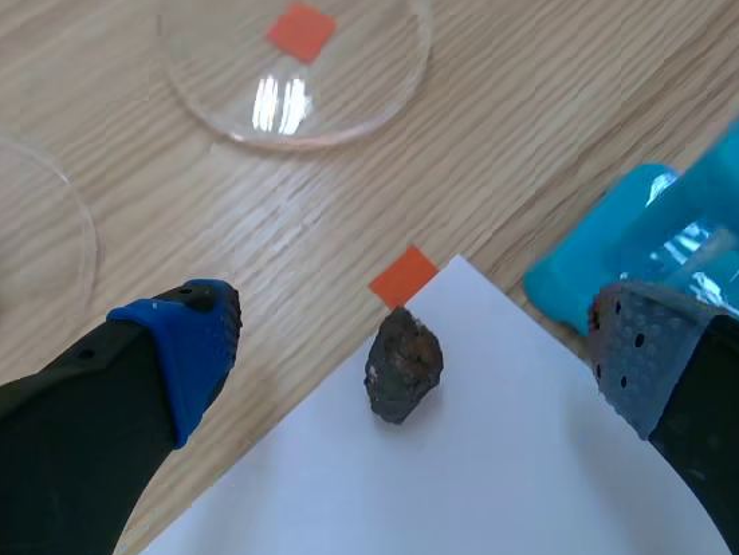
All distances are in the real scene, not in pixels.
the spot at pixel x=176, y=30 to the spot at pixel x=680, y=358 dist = 181 mm
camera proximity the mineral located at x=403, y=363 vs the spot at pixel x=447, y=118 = The mineral located at x=403, y=363
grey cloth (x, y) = Grey cloth not found
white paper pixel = x=444, y=536
